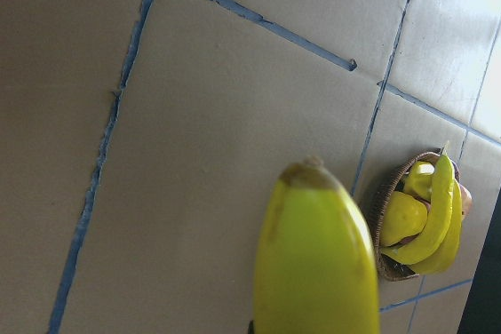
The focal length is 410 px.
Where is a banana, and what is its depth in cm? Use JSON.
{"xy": [314, 265], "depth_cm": 12.7}
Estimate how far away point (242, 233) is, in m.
0.479
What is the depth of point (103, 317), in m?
0.373
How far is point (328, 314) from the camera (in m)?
0.121
